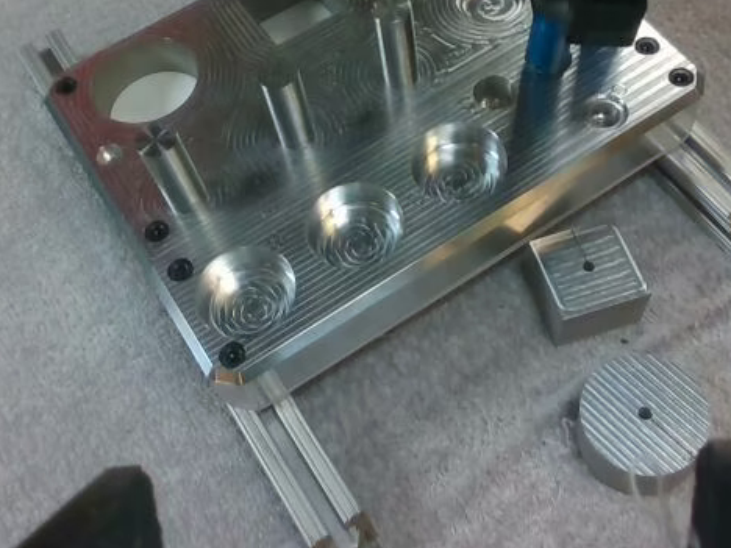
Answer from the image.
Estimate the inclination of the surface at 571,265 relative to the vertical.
about 88°
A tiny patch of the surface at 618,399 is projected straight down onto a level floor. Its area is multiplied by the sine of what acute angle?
about 88°
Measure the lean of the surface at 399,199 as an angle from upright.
about 88°
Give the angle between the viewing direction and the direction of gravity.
about 28°
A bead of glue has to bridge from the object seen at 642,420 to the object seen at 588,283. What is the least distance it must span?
about 2 centimetres
